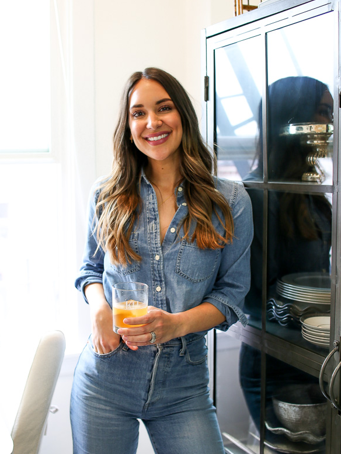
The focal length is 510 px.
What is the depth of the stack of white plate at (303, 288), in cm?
144.6
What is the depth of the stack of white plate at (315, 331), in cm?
138.6
